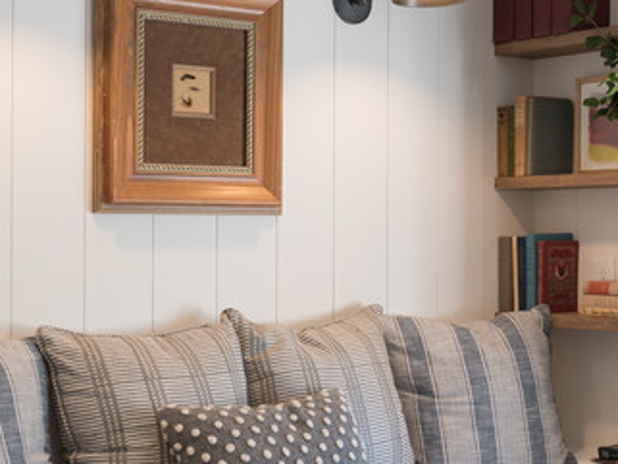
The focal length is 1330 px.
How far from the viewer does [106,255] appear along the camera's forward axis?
326 cm

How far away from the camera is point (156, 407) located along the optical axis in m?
3.03

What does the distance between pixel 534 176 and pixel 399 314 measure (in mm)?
589

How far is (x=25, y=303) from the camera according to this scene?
312 centimetres

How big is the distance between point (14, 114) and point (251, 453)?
96 centimetres

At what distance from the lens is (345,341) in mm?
3476

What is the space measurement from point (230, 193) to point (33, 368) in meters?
0.73

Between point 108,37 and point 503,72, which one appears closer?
point 108,37

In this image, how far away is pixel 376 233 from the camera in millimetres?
3773

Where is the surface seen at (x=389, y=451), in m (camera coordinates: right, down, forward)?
(0.21, 0.56, 3.38)

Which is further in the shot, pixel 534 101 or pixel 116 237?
pixel 534 101

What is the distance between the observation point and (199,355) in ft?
10.4

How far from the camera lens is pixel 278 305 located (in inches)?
140

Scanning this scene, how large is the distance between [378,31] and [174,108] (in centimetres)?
74

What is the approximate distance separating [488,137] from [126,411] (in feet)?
5.16

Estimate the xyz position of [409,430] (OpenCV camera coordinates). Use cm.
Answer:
(27, 53, 356)

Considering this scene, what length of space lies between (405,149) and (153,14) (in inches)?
35.4

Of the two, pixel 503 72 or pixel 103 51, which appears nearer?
pixel 103 51

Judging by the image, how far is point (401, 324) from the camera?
3637 millimetres

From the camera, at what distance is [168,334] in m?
3.28

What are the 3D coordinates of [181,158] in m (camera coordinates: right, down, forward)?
(-0.32, -0.18, 3.34)
